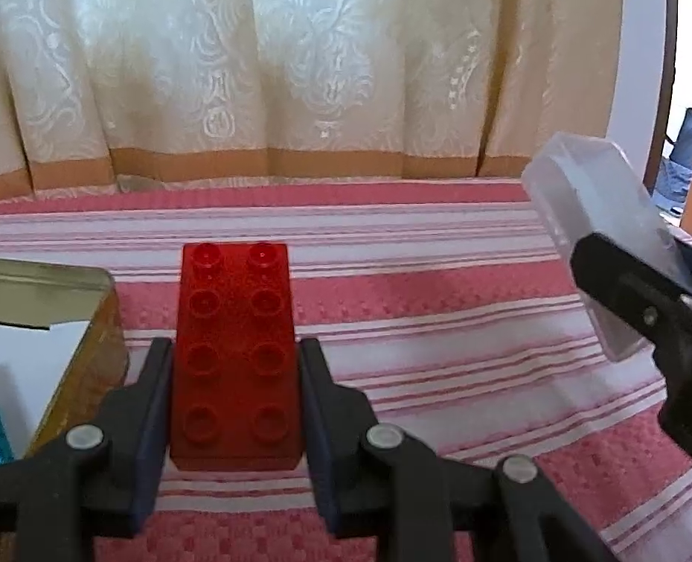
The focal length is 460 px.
The picture puts point (207,152) at a depth of 0.416 m.
Depth-wise, of point (361,281) and point (245,117), the nearer is point (361,281).
Given point (2,523) and point (271,284), the farther one from the lens is point (271,284).
The z-distance from the camera to point (469,333) is 0.284 m.
In camera coordinates, point (234,161) has a depth of 0.431 m.
